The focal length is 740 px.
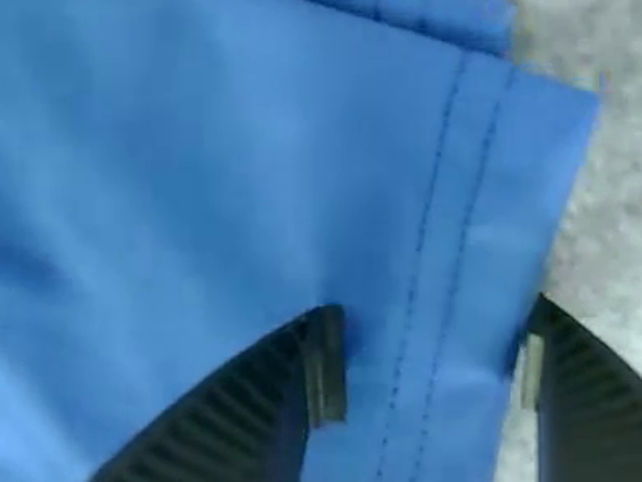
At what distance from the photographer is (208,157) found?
109 millimetres

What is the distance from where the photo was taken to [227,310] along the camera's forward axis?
12.1 cm

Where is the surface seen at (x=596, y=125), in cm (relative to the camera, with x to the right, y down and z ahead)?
(4.0, -1.7, 10.6)

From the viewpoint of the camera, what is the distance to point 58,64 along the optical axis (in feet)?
0.344

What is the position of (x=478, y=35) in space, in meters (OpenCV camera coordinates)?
(0.021, -0.027, 0.097)

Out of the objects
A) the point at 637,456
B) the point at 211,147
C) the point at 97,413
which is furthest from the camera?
the point at 97,413

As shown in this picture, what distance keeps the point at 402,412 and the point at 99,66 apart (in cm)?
7.0

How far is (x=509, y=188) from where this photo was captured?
0.104 metres

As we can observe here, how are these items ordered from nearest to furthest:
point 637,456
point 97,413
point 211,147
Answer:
point 637,456, point 211,147, point 97,413

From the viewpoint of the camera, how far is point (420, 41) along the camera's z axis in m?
0.096

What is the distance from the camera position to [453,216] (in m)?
0.107

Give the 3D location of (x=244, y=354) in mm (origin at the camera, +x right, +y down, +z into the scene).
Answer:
(-11, 17, 114)

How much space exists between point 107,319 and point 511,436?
7.0 cm

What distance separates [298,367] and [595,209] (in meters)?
0.052

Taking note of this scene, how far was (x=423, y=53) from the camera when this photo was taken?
0.318 feet

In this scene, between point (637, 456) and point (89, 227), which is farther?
point (89, 227)

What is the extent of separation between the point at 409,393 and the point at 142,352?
4.4 centimetres

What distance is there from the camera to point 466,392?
0.120 metres

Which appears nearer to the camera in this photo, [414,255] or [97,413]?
[414,255]

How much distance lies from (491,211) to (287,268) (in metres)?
0.033

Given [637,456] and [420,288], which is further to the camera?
[420,288]

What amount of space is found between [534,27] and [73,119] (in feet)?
0.218

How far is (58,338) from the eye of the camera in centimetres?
12.7
